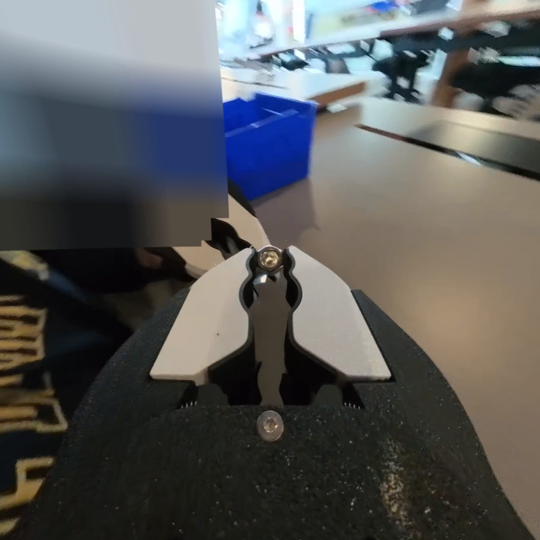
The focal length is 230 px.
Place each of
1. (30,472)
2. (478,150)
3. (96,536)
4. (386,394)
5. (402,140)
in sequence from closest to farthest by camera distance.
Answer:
(96,536) → (386,394) → (30,472) → (478,150) → (402,140)

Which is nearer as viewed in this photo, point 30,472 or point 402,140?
point 30,472

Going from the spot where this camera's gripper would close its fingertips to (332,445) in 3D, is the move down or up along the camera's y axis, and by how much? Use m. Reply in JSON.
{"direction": "down", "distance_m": 0.046}

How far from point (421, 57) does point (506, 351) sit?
2.52 metres

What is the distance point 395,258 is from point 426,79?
3829mm

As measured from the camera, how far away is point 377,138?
0.44 m

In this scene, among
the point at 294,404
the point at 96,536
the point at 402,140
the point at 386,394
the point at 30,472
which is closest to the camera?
the point at 96,536

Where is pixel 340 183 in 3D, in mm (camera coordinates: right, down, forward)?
(110, -134, 352)

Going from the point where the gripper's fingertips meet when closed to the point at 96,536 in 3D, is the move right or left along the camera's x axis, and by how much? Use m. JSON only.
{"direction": "left", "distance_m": 0.027}

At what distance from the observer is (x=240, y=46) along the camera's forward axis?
789 mm

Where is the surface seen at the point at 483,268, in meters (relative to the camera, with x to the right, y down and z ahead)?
(0.197, -0.001, 0.209)

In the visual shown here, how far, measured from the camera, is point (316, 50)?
2450mm

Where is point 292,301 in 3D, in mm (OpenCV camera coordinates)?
(10, 15, 104)

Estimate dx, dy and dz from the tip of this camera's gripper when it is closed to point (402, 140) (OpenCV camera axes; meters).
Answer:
(0.254, -0.238, 0.293)

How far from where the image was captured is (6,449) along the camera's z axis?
9.9 centimetres

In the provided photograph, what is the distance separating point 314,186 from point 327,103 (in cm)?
40.6

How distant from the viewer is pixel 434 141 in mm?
394

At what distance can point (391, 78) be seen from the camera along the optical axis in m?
1.98

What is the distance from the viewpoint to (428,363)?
0.212ft

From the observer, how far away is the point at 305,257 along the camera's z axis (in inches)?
4.52

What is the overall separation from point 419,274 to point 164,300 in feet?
0.87

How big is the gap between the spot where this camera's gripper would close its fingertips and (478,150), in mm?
420

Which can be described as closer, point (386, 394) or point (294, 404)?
point (386, 394)

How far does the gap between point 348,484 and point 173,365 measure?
0.05 meters

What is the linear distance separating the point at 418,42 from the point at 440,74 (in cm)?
93.8

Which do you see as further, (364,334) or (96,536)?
(364,334)

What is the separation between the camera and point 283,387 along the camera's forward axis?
0.555 ft
